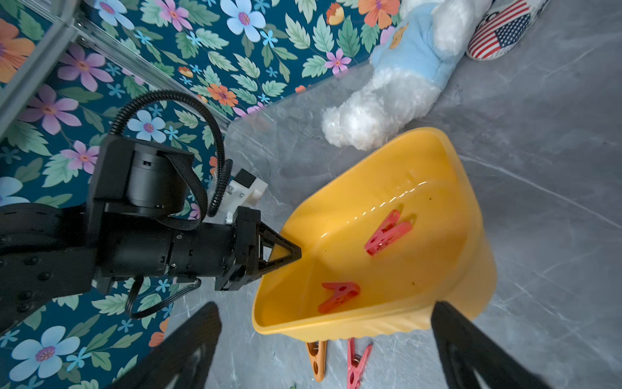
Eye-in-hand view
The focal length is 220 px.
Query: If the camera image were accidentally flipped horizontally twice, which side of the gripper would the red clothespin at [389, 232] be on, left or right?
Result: right
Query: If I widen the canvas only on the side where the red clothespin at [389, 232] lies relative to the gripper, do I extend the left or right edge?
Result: right
